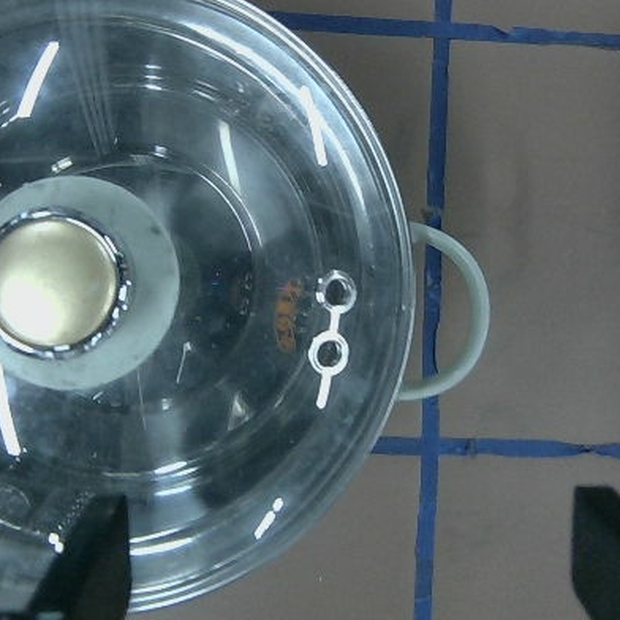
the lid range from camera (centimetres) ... 21.5
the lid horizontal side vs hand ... left
